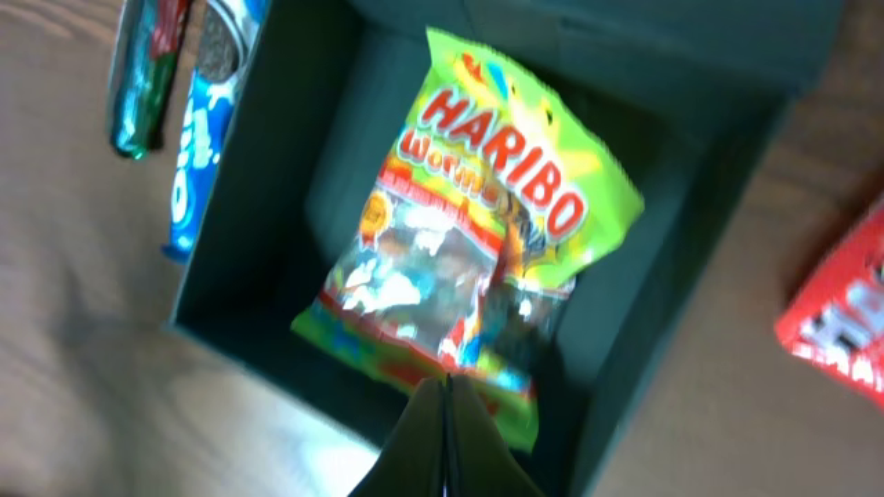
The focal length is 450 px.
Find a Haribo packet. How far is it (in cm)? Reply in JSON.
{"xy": [504, 202], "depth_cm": 20.8}
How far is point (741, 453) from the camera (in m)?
0.216
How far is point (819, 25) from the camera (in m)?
0.143
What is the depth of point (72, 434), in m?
0.350
